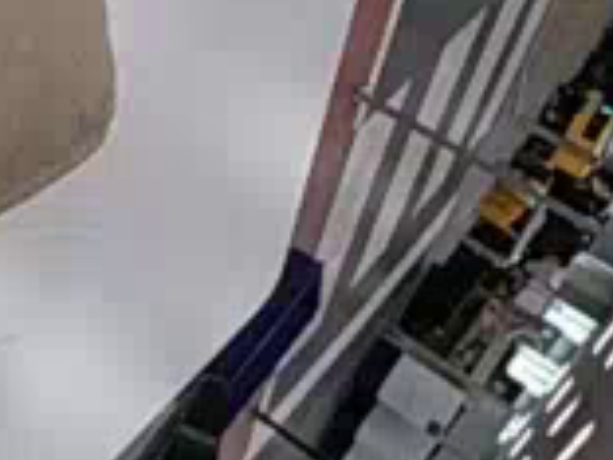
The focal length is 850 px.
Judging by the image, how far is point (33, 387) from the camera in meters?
0.58

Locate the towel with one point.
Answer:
(5, 9)

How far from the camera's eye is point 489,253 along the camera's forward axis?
932.9 centimetres

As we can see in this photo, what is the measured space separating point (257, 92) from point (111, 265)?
0.549 ft

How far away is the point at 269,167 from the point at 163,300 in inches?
5.90

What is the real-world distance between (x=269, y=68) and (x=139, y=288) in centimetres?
19.5

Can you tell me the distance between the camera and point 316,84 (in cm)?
72.6

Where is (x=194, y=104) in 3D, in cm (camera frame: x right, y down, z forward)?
(-7.4, -8.2, 54.9)

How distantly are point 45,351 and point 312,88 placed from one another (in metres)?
0.32

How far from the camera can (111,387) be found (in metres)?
0.71

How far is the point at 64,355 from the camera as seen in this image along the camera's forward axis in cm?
59.9

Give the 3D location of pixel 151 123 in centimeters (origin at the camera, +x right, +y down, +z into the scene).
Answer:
(-9.6, -6.5, 51.4)

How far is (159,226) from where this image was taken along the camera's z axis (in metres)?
0.61

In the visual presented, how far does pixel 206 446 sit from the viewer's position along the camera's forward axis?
32.1cm

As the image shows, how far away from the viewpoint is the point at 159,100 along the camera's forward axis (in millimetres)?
504
